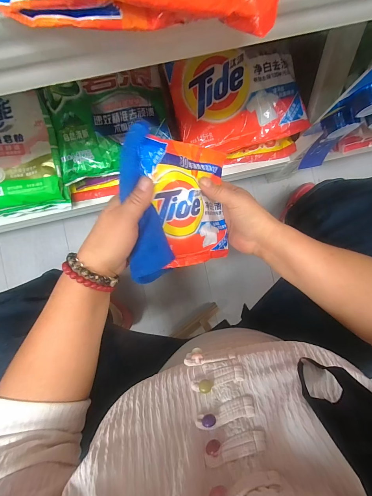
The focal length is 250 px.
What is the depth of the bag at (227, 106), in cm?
50.1
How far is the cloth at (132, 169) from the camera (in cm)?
28.9
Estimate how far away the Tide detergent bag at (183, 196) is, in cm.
34.0
